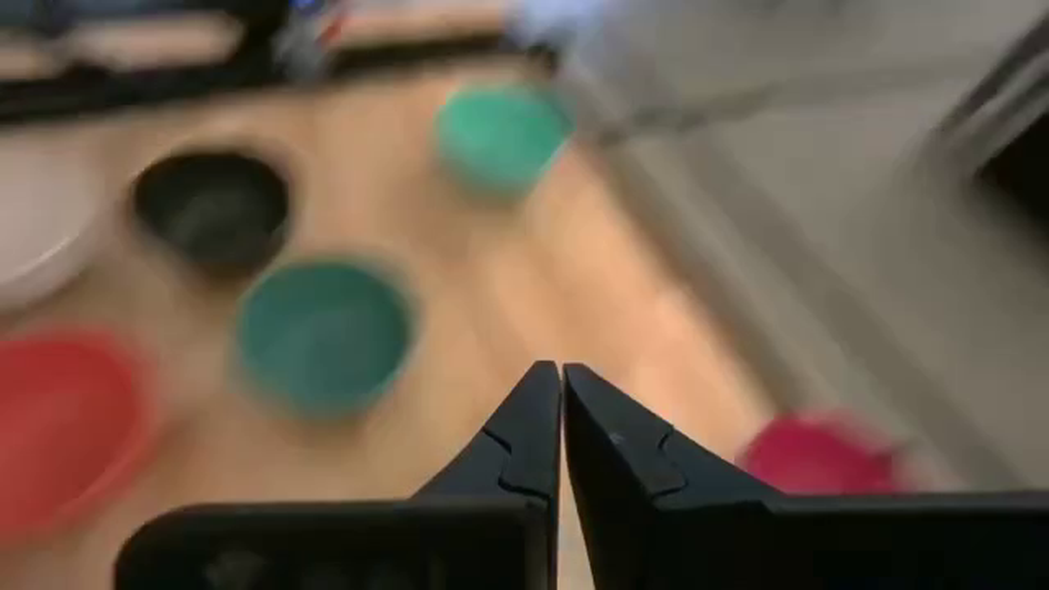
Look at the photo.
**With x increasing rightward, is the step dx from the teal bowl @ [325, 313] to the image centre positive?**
Yes.

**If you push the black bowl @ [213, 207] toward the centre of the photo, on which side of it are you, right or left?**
Left.

